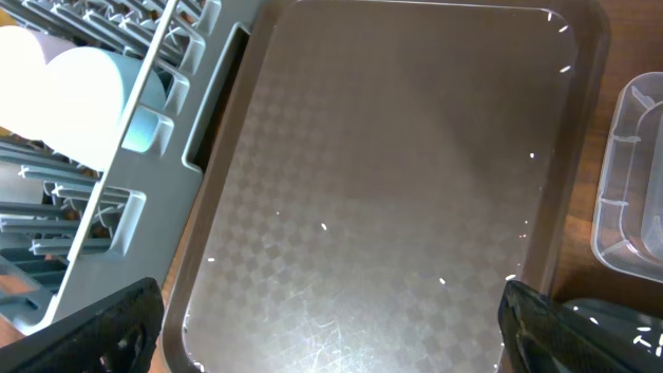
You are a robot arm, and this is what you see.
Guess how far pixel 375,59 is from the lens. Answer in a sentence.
It's roughly 31.4 centimeters from the lens.
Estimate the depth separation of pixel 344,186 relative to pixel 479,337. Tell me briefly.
Around 5.2 centimeters, I think.
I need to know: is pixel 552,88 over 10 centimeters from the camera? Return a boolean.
True
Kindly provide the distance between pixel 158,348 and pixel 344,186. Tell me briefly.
Roughly 23.8 centimeters in a straight line.
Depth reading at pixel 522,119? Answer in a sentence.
The depth is 26.7 centimeters.
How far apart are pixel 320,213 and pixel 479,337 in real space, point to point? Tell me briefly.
Looks like 15.7 centimeters.
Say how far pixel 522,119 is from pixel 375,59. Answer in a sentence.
I get 13.4 centimeters.
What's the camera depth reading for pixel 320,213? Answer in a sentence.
I'd estimate 30.7 centimeters.
